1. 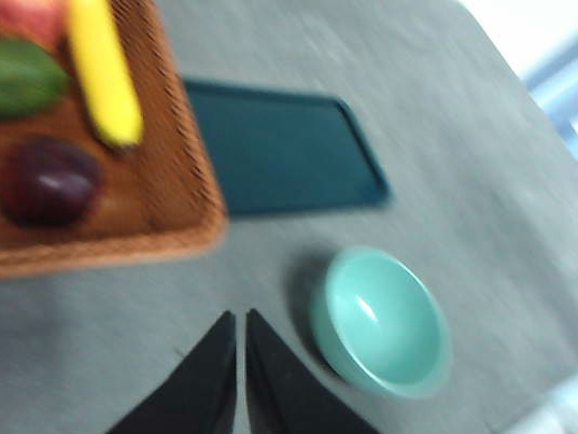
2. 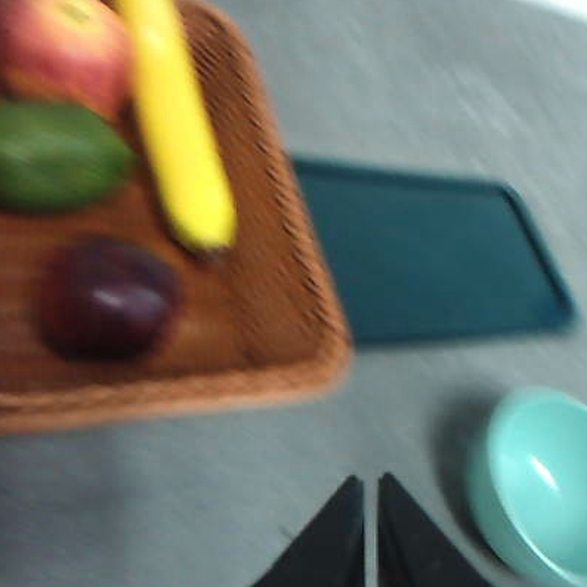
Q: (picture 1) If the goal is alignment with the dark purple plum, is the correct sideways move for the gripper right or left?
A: left
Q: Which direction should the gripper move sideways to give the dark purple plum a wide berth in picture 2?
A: right
